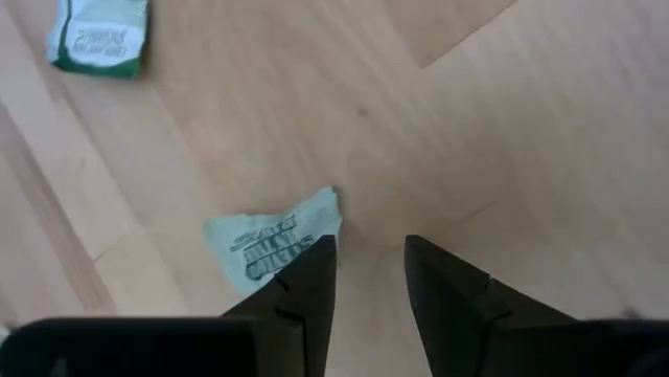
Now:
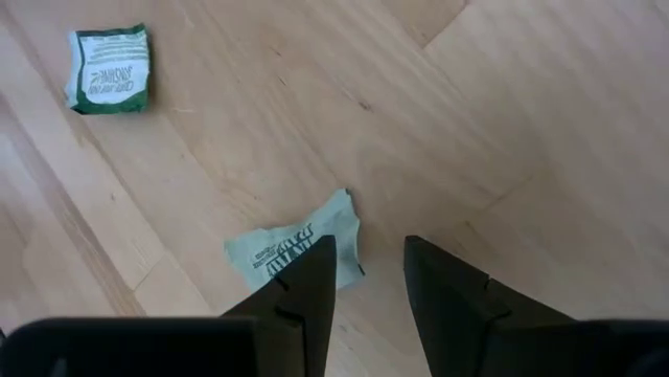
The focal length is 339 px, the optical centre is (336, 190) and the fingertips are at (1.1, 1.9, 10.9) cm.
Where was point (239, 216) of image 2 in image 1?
[221, 199]
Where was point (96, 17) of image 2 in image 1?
out of view
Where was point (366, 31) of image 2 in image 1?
[373, 43]
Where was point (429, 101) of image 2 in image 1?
[421, 117]
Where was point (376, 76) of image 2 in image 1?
[377, 86]
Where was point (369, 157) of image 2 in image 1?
[358, 160]
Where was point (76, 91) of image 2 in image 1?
[58, 46]
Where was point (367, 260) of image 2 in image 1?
[346, 254]
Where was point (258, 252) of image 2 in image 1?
[237, 237]
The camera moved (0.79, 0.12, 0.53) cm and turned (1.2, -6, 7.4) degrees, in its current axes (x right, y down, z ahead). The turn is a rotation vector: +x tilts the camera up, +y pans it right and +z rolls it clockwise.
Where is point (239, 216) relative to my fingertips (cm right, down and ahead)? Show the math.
In image 1: (221, 199)
Lens distortion: small
Without the rotation = (221, 199) rotated by (-1.2, 6, -7.4) degrees = (262, 218)
Shift in x = 262 - 239 = 23 px
Pixels from centre = 262 - 336 = -74 px
Depth = (focal length × move right - pixels from centre × move ahead) / shift = (339 × 0.79 - (-74) × 0.53) / 23 = (267.81 - (-39.22)) / 23 = 307.03 / 23 = 13.3 cm
Right of the camera = (x - centre x) × depth / focal length = (239 - 336) × 13.3 / 339 = -3.8 cm
Down from the camera = (y - centre y) × depth / focal length = (216 - 190) × 13.3 / 339 = 1.0 cm
From the fingertips = (right, down, depth) - fingertips = (-3.8, 1.0, 13.3) - (1.1, 1.9, 10.9) = (-4.9, -0.9, 2.4) cm
Between the fingers? no
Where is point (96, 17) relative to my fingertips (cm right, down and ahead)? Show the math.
In image 1: out of view, so can't triangulate
Depth ≈ 15.1 cm
Right of the camera = (x - centre x) × depth / focal length = (96 - 336) × 15.1 / 339 = -10.7 cm
Down from the camera = (y - centre y) × depth / focal length = (17 - 190) × 15.1 / 339 = -7.7 cm
From the fingertips = (right, down, depth) - fingertips = (-10.7, -7.7, 15.1) - (1.1, 1.9, 10.9) = (-11.8, -9.6, 4.2) cm
Between the fingers? no
